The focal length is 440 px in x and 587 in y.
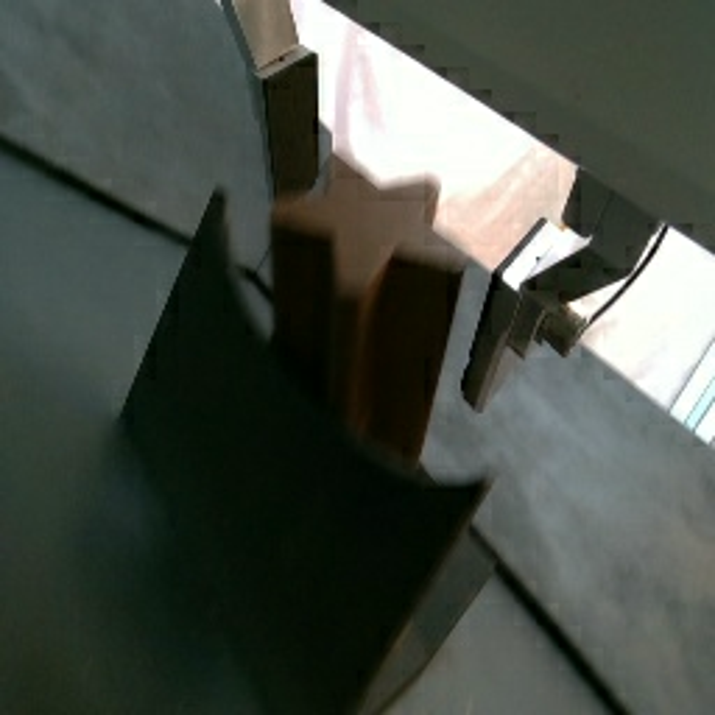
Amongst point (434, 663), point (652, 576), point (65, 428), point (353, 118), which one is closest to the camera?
point (65, 428)

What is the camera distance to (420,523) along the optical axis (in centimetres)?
10.1

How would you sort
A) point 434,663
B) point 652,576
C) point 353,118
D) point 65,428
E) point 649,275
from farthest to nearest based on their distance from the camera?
1. point 353,118
2. point 649,275
3. point 652,576
4. point 434,663
5. point 65,428

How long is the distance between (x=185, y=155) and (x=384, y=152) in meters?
0.35

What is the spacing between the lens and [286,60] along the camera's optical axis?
0.418 ft

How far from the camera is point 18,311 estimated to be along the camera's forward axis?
0.566 ft

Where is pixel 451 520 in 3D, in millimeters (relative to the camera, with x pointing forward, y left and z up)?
(98, -23, -27)

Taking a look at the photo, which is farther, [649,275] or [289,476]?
[649,275]

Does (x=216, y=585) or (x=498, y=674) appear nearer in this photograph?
(x=216, y=585)

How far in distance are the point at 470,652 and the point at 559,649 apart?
0.11 metres

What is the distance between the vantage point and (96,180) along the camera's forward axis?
0.32 metres

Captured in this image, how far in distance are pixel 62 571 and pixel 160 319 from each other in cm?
7.5

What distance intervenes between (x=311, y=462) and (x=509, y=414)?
28.7 cm

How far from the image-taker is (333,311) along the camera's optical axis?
107 millimetres

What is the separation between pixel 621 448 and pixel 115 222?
0.42m

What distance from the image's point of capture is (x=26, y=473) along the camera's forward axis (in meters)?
0.12

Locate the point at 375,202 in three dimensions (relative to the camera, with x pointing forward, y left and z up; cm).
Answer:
(12.4, -0.8, 3.4)

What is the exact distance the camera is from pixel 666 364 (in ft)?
1.50

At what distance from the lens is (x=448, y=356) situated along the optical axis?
40.0 cm

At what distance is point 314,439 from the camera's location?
0.12 meters

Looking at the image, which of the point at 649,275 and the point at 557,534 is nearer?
the point at 557,534

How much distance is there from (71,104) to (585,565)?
17.28 inches

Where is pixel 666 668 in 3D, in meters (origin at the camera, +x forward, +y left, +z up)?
(0.267, -0.195, -0.142)
